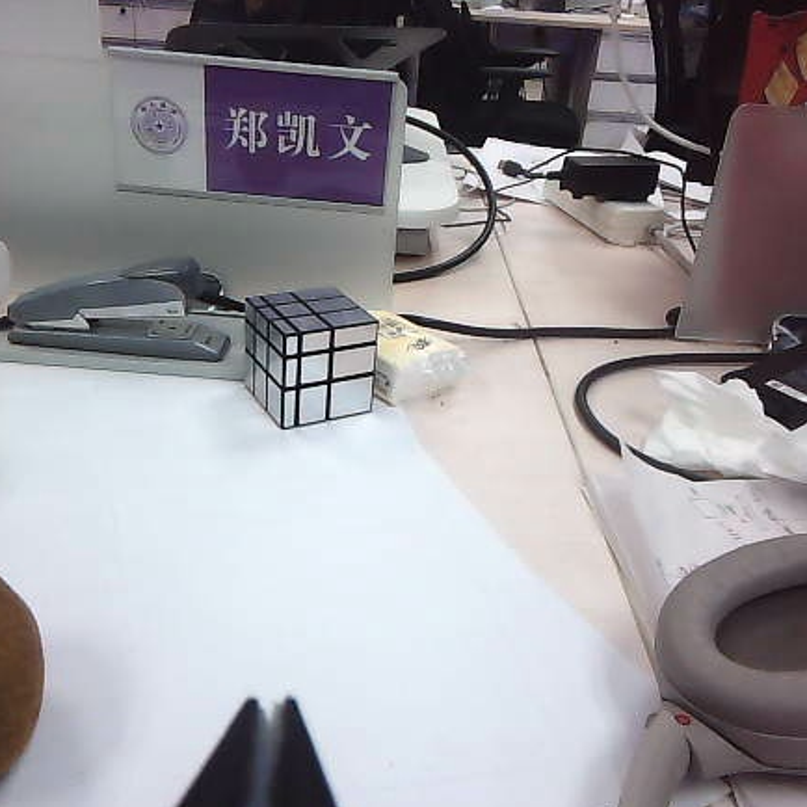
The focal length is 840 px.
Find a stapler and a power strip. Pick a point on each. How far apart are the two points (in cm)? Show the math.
Stapler: pixel (116, 311), depth ≈ 52.7 cm
Power strip: pixel (620, 222), depth ≈ 80.4 cm
Difference across the image ≈ 41.7 cm
Depth difference = 80.4 - 52.7 = 27.7 cm
Distance = sqrt(difference across the image^2 + depth difference^2) = sqrt(41.7^2 + 27.7^2) = 50.1 cm
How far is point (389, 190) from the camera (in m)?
0.57
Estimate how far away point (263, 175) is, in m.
0.56
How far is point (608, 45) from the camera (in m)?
3.74
